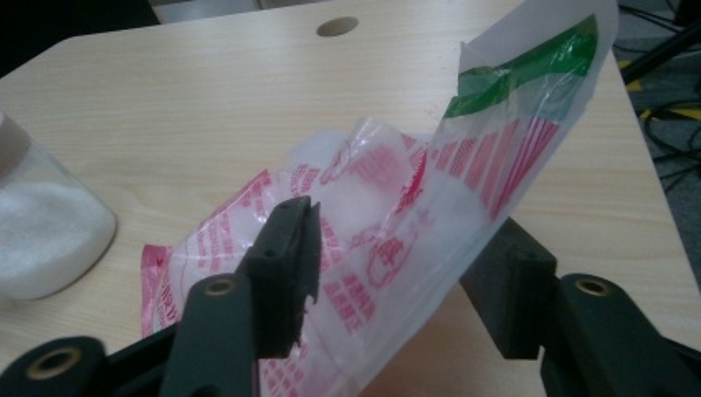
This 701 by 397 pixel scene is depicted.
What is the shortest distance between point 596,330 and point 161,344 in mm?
72

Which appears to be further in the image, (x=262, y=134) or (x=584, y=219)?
(x=262, y=134)

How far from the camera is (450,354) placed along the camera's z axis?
15.4 centimetres

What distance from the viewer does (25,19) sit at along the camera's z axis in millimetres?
848

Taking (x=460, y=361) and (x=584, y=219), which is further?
(x=584, y=219)

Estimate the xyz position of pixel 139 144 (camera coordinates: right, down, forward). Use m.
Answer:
(-0.190, -0.050, 0.323)

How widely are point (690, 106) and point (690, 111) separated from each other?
2.5 cm

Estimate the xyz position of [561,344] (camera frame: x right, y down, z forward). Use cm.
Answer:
(4.0, 2.7, 6.6)

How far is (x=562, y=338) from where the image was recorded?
0.216 feet

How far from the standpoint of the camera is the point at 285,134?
0.286 m

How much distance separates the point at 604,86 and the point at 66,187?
354mm

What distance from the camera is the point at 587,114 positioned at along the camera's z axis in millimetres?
228

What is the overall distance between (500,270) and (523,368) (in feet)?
0.310

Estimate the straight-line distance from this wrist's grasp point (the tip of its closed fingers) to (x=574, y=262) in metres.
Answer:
0.114

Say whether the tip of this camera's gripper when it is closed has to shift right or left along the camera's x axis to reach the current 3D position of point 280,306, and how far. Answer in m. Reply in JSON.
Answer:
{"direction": "left", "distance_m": 0.023}

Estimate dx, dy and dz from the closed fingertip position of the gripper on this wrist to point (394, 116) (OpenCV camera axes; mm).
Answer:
(25, -71, 159)

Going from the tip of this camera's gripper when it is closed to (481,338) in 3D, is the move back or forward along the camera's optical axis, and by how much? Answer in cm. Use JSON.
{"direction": "forward", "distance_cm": 4.3}

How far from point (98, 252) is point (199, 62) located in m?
0.269

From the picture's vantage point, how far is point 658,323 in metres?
0.143

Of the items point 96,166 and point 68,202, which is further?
point 96,166

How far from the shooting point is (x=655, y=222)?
0.171 metres

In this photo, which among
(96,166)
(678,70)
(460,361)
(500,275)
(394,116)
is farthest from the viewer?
(678,70)

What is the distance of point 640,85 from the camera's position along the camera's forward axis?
1184 millimetres

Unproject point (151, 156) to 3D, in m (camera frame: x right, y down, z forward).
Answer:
(-0.170, -0.037, 0.307)

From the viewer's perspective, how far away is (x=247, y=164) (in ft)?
0.887

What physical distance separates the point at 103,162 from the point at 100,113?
104mm

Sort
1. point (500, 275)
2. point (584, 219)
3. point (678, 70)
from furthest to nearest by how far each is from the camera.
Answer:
point (678, 70) → point (584, 219) → point (500, 275)
